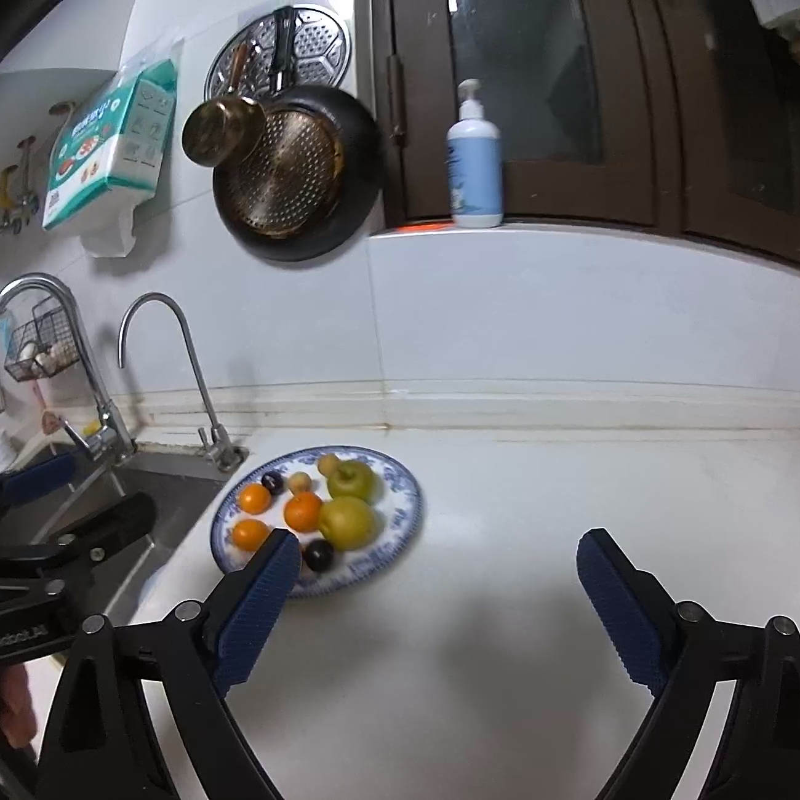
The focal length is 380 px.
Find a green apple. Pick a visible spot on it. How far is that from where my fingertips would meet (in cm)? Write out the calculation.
Where the fingertips would meet: pixel (441, 528), depth ≈ 12.9 cm
Green apple: pixel (352, 479), depth ≈ 35.2 cm
Ahead = object depth − fingertip depth = 35.2 − 12.9 = 22.3 cm
Right of the fingertips ≈ -8.2 cm
Down from the fingertips ≈ 1.6 cm
Total distance = √(ahead² + right² + down²) = √(22.3² + (-8.2)² + 1.6²) = 23.8 cm
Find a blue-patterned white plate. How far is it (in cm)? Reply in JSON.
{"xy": [400, 504], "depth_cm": 36.7}
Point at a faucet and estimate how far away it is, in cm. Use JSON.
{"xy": [219, 451], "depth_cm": 44.8}
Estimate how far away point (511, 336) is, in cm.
44.7
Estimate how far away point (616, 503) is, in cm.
35.6
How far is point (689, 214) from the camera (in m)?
0.381
